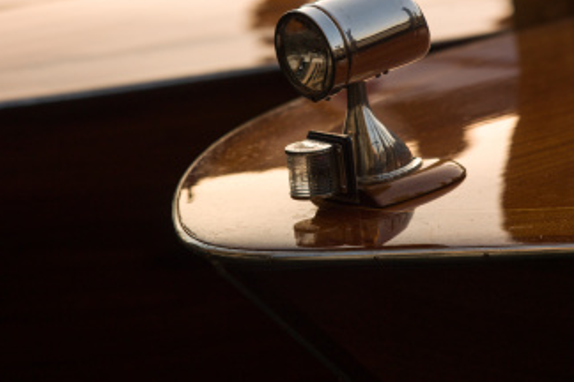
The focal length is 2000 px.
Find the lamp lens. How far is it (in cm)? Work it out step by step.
Location: (305, 55)
Edge pixels: (291, 18), (319, 92)
Apparent span = √((319 - 291)² + (92 - 18)²) = 79 px
Real span ≈ 9.6 cm
Depth = focal length × real span / apparent span = 2000 × 9.6 / 79 = 243.0 cm
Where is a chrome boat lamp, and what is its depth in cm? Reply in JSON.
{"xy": [348, 64], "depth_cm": 237.5}
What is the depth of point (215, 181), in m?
2.565
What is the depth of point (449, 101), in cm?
280.0
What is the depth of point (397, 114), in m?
2.769
